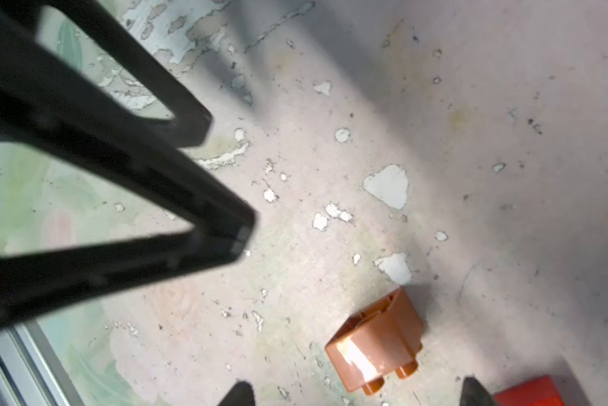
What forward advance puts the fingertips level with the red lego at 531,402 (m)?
~0.023 m

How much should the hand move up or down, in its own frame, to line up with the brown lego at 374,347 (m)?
0.020 m down

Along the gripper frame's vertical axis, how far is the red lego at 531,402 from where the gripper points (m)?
0.036 m down

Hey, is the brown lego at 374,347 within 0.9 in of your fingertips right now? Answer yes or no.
no

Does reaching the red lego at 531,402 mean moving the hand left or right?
right

